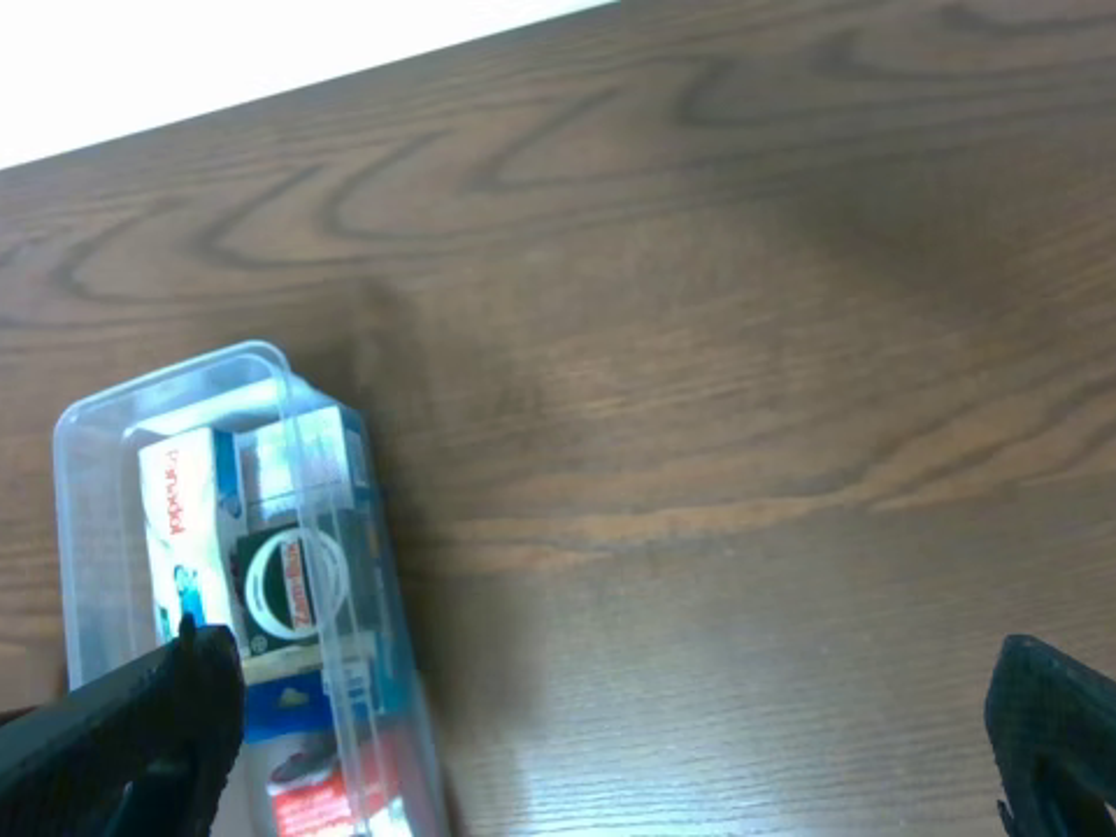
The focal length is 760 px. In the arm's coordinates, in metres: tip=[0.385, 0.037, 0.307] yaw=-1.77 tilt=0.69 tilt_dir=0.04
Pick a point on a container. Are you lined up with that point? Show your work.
Container: at (266, 503)
Going straight down, the gripper lands at: (730, 623)
Error right in the picture ~ -0.246 m
Error up in the picture ~ 0.062 m
Picture right, in the arm's axes = (cos(yaw), sin(yaw)) = (cos(-1.77), sin(-1.77)) = (-0.198, -0.980)
Picture up, in the arm's axes = (-sin(yaw), cos(yaw)) = (0.980, -0.198)
Move = error right * picture right + error up * picture up = -0.246 * (-0.198, -0.980) + 0.062 * (0.980, -0.198) = (0.109, 0.229) m
New position = tip + move = (0.385, 0.037) + (0.109, 0.229) = (0.494, 0.266) m
Length of the move = sqrt(0.109**2 + 0.229**2) = 0.254 m
Lined up (within 0.02 m)? 0.254 >= 0.02, so no
